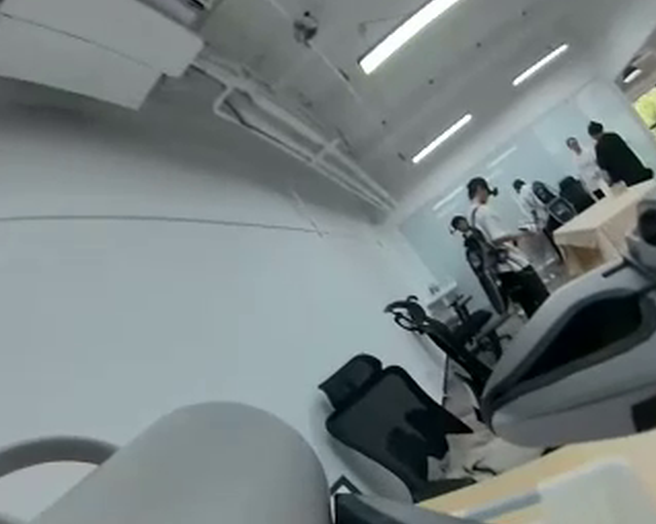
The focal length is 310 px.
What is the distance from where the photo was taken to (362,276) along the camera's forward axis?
3.398 m

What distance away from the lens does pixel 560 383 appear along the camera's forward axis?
117 millimetres

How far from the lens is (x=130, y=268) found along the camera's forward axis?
1.099 m

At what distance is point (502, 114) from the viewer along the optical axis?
525.5 centimetres

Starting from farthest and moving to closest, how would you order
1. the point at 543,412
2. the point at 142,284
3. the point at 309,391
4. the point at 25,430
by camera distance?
the point at 309,391 > the point at 142,284 > the point at 25,430 > the point at 543,412

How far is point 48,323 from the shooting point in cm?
70.3

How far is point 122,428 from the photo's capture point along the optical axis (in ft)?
2.192

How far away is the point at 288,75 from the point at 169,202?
2460mm

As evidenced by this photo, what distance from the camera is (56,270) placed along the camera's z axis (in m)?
0.834

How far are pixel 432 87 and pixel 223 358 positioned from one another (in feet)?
18.485

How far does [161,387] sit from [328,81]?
3.922 m

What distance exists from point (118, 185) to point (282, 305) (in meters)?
1.067

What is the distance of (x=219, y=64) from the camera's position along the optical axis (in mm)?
1868

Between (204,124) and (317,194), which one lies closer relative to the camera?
(204,124)

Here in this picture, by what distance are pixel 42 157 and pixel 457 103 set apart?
6.043 metres

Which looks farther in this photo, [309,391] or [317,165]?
[317,165]

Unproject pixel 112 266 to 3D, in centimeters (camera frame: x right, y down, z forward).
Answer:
(-80.4, -2.2, 103.3)

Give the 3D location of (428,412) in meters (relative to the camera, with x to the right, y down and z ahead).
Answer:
(0.499, 0.698, 1.334)

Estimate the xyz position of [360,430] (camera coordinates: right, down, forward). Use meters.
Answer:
(0.154, 0.723, 1.208)

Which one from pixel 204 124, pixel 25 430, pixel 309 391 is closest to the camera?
pixel 25 430

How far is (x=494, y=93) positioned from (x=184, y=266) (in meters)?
6.137

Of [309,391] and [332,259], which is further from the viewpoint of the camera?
[332,259]

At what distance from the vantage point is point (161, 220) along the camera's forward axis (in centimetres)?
143.5
